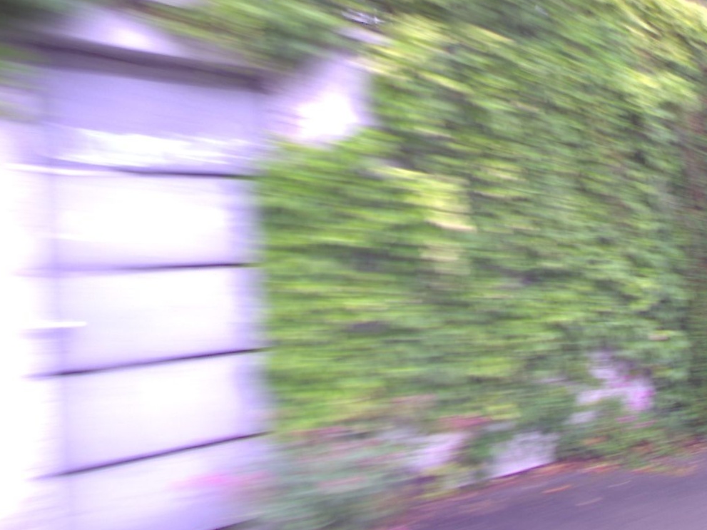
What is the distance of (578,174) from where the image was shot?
15.7ft

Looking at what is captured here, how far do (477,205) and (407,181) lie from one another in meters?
0.68

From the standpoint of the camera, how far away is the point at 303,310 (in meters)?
3.66

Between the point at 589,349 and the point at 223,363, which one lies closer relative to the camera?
the point at 223,363

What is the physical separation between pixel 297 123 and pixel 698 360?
379 centimetres

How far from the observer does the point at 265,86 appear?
3.82 meters

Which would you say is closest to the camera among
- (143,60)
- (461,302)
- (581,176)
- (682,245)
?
(143,60)

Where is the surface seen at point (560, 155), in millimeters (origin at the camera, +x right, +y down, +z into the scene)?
(1351, -686, 4508)

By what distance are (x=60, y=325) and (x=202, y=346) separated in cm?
62

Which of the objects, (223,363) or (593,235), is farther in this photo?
(593,235)

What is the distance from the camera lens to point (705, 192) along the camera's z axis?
17.6 feet

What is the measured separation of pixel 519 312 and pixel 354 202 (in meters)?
1.35

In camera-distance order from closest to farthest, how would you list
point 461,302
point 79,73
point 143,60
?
point 79,73 < point 143,60 < point 461,302

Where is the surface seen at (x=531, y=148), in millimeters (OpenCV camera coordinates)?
(1114, -703, 4319)

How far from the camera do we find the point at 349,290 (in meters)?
3.81

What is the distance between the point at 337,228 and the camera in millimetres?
3759

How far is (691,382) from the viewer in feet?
18.4

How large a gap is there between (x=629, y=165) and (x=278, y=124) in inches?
113

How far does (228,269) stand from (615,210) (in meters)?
2.85

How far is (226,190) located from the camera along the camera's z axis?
3.59m

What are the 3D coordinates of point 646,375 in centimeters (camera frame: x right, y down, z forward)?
(234, 85, 541)

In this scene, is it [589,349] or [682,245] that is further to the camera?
[682,245]

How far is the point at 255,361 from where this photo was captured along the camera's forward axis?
11.9 feet
